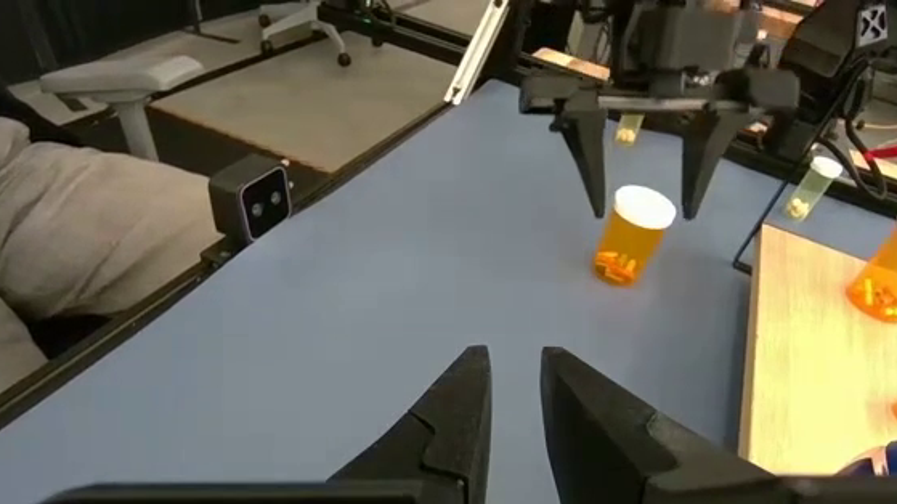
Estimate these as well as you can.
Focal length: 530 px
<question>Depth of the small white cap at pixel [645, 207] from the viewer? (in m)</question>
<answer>Roughly 0.371 meters.</answer>
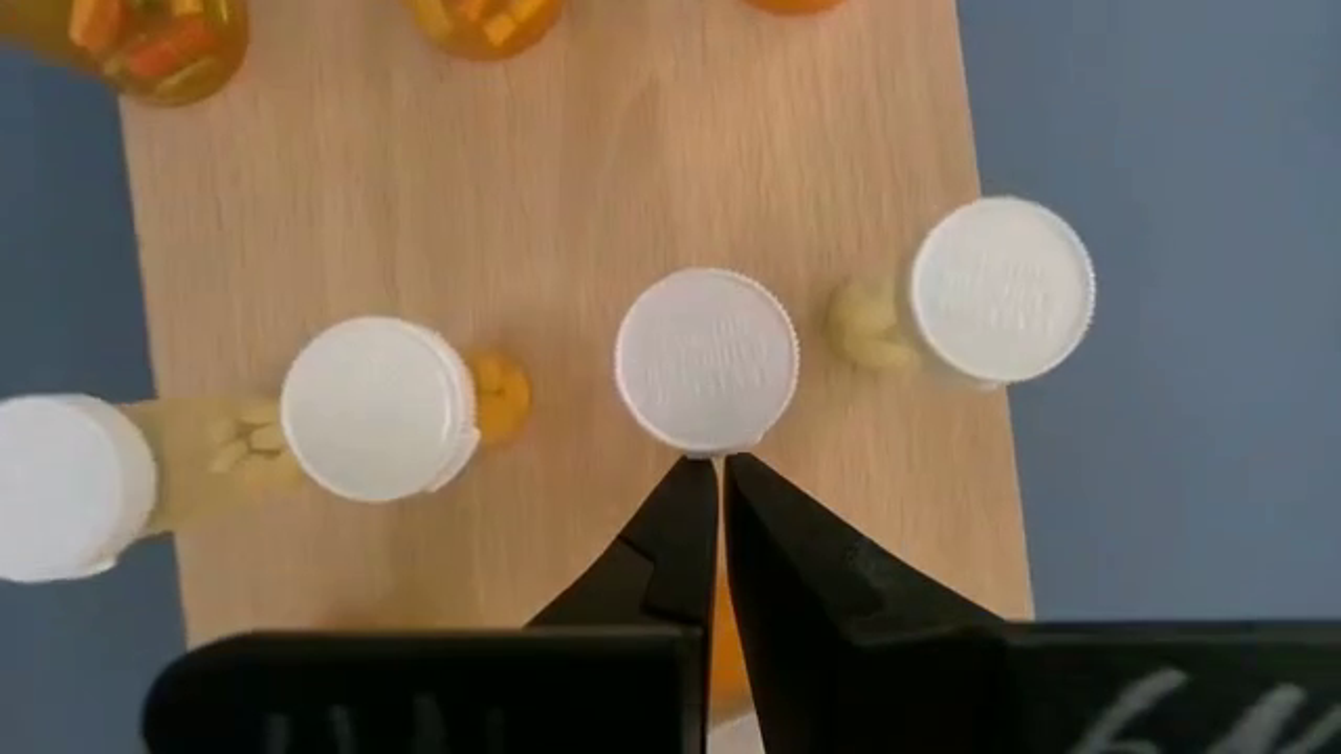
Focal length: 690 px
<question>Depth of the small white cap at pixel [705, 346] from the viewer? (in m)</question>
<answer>Roughly 0.099 meters.</answer>
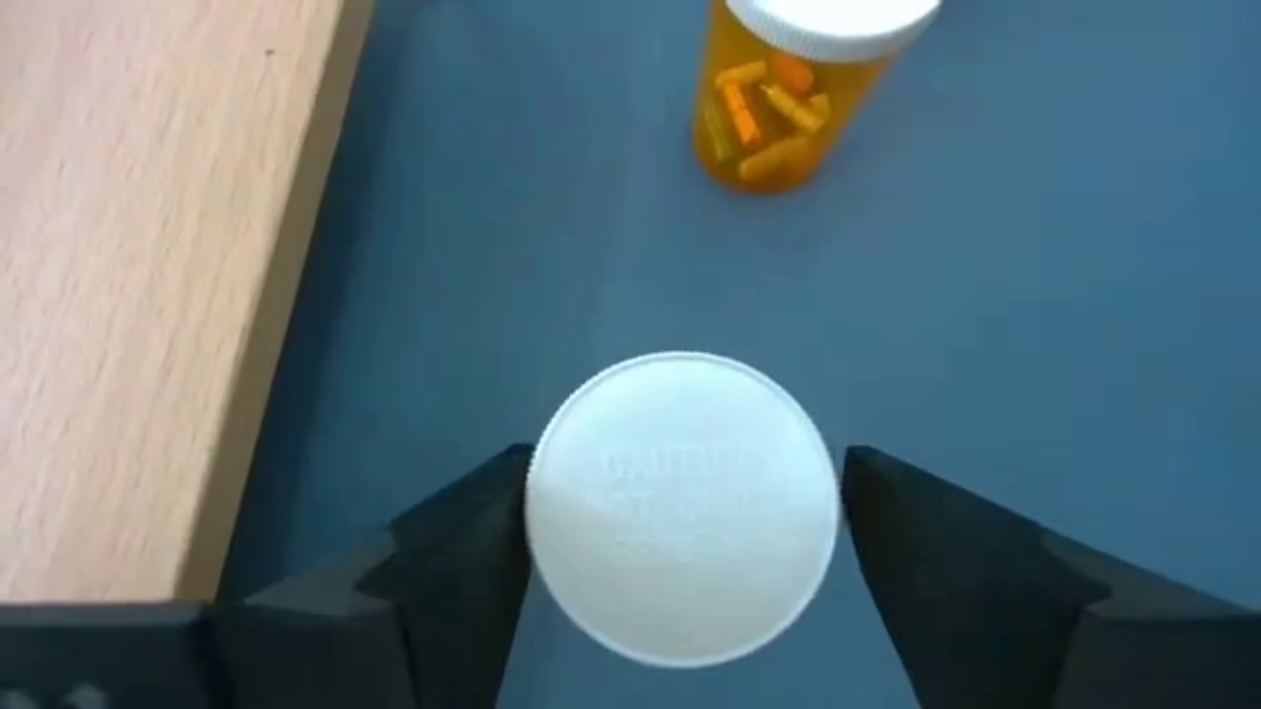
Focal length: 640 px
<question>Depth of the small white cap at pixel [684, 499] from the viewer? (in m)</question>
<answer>Roughly 0.083 meters.</answer>
